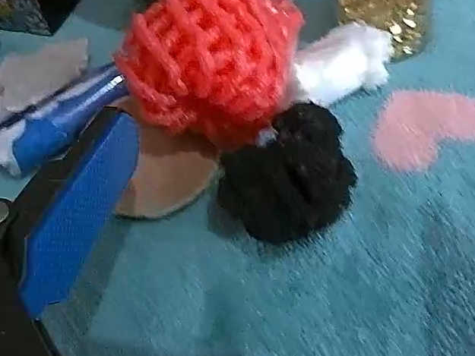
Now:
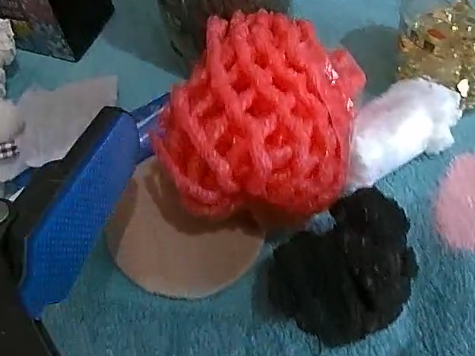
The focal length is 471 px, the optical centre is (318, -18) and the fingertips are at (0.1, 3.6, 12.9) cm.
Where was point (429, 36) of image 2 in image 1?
out of view
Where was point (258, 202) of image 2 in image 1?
[206, 106]
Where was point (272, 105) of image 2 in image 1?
[217, 21]
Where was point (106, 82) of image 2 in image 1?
[78, 44]
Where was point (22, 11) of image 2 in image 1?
out of view
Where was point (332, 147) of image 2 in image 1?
[268, 59]
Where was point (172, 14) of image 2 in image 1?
out of view
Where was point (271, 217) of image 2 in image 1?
[221, 133]
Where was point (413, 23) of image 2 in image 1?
out of view
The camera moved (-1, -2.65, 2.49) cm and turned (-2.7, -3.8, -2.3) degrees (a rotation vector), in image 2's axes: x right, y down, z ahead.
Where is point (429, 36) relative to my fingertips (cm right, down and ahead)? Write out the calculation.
Same point in image 1: out of view, so can't triangulate
Estimated depth ~ 15.9 cm
Right of the camera = (x - centre x) * depth / focal length = (429 - 318) * 15.9 / 471 = 3.7 cm
Down from the camera = (y - centre y) * depth / focal length = (36 - (-18)) * 15.9 / 471 = 1.8 cm
Offset = (right, down, depth) - fingertips = (3.7, 1.8, 15.9) - (0.1, 3.6, 12.9) = (3.6, -1.8, 3.0) cm
Is that point where the fingertips would close? no
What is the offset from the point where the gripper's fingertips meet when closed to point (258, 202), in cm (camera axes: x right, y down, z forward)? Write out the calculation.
Same point in image 1: (206, 106)
Lens distortion: too large to triangulate
Estimated depth ~ 11.2 cm
Right of the camera ~ -1.5 cm
Down from the camera ~ 5.7 cm
Offset = (right, down, depth) - fingertips = (-1.5, 5.7, 11.2) - (0.1, 3.6, 12.9) = (-1.6, 2.1, -1.7) cm
Is that point where the fingertips would close? maybe
